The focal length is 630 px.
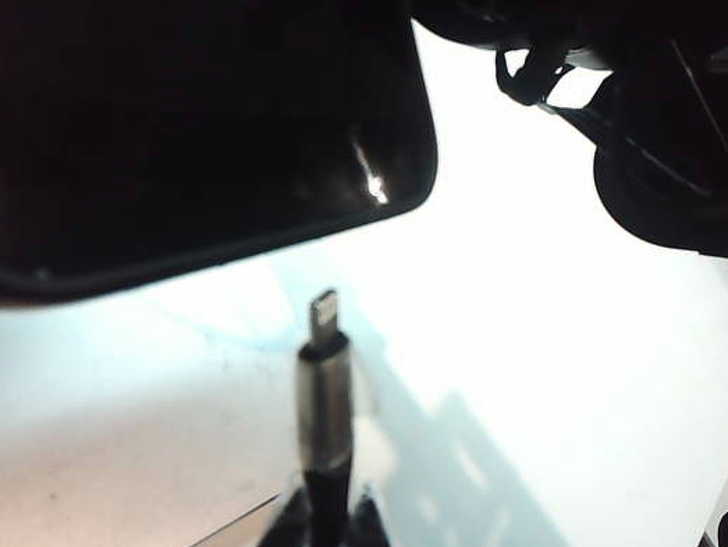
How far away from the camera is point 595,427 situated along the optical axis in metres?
0.454

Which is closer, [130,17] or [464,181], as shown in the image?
[130,17]

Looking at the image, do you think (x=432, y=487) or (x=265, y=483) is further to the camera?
(x=432, y=487)

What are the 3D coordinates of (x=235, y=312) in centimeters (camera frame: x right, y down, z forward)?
(-5.5, 1.7, 27.5)

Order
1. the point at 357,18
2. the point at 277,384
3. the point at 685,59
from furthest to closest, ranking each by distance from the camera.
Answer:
the point at 277,384 > the point at 685,59 > the point at 357,18

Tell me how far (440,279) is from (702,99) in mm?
248

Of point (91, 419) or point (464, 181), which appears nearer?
point (91, 419)

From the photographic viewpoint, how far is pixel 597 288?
0.572 m

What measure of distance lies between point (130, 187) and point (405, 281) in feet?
1.093

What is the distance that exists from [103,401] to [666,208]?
19.6 cm

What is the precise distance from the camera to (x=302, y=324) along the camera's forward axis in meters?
0.295

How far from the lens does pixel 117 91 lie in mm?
65

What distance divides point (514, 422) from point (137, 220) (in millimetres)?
366

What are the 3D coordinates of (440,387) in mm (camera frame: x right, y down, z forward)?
(45, 66, 368)

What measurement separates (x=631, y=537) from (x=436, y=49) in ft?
1.448

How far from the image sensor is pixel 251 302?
28.3 centimetres

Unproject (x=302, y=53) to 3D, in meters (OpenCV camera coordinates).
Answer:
(-0.008, -0.030, 0.085)

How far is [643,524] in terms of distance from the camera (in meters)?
0.436

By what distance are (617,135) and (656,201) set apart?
0.078ft

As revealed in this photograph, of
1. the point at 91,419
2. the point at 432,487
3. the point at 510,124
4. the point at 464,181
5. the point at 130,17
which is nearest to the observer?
the point at 130,17

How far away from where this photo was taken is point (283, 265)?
33.2 cm

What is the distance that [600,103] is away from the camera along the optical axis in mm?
200

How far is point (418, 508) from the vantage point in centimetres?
31.4
